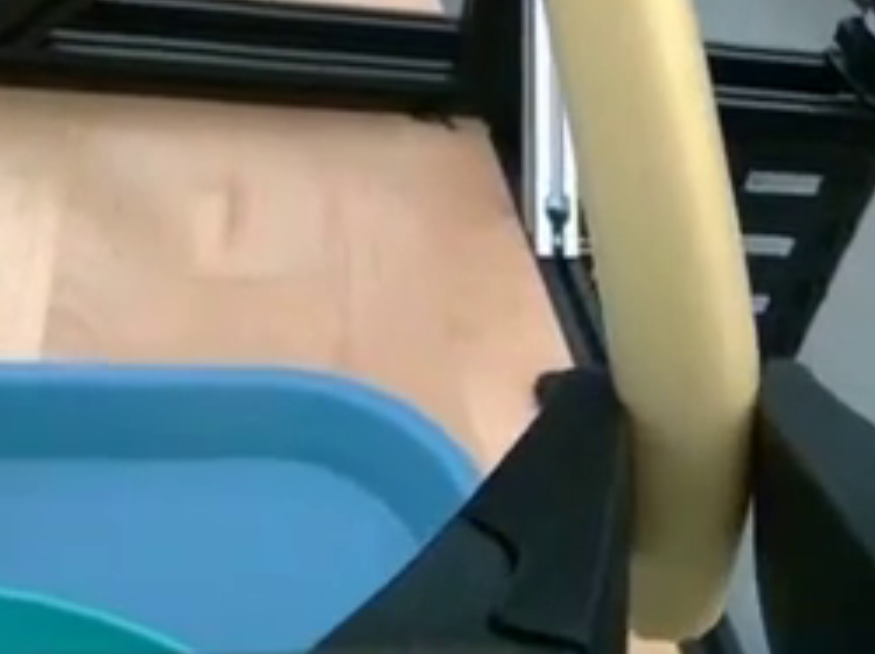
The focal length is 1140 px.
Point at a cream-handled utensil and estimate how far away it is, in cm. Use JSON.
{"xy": [628, 131], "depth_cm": 9.4}
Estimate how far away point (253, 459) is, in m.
0.357
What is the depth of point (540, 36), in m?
0.506
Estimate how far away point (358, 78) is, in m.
0.541
